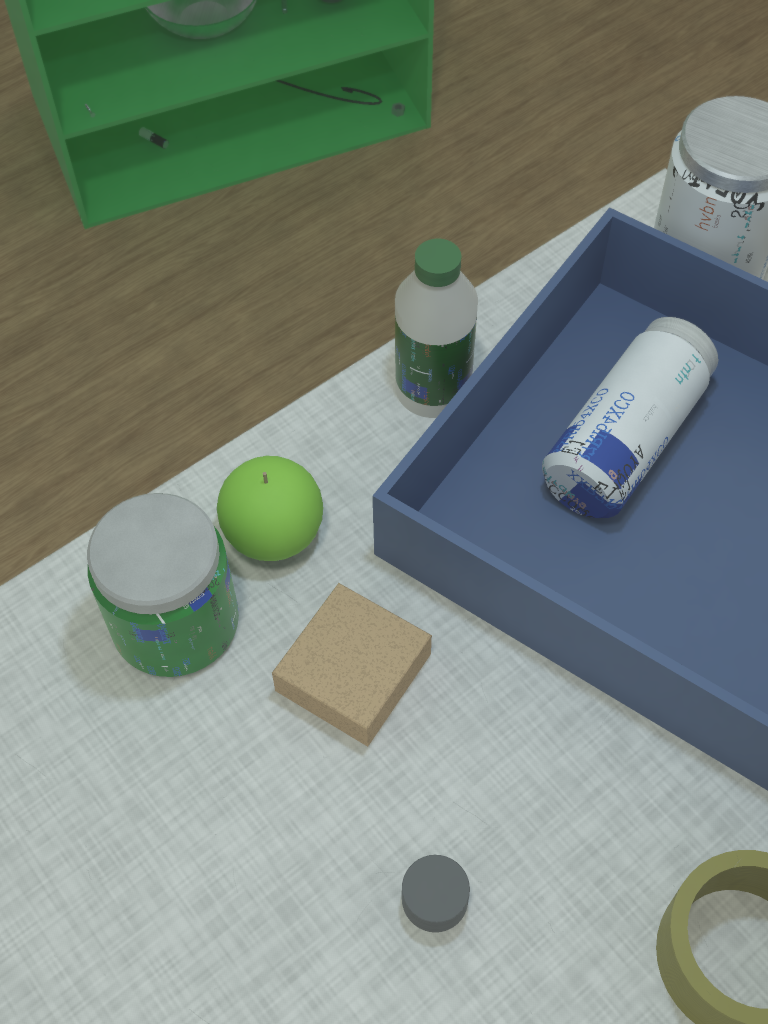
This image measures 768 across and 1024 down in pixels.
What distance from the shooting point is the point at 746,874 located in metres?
0.753

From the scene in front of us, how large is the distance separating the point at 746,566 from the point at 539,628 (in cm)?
16.0

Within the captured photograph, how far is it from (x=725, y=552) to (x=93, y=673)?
1.400 ft

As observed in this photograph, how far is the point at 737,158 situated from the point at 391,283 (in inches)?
41.77

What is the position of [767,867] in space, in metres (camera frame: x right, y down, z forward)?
(0.213, 0.198, 0.738)

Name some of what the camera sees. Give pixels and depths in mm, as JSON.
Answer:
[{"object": "bottle", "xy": [434, 329], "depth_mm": 875}, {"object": "cylinder", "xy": [435, 893], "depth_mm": 758}]

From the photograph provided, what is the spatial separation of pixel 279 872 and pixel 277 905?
0.019 m

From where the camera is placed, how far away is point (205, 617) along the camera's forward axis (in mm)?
804

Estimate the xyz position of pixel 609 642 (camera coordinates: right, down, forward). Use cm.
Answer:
(13.5, 7.8, 79.2)

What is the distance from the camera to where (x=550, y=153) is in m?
2.067

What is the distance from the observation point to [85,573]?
895mm

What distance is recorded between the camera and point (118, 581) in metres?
0.778

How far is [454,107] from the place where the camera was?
2.123 meters

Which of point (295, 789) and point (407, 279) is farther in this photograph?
point (407, 279)

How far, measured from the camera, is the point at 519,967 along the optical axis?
0.758 m

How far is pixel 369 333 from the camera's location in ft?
6.181

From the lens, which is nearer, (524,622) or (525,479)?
(524,622)
